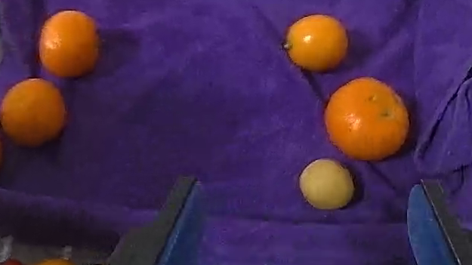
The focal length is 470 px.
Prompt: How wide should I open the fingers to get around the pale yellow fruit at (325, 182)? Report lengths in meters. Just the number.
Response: 0.024

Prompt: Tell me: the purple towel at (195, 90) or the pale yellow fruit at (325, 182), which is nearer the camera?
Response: pale yellow fruit

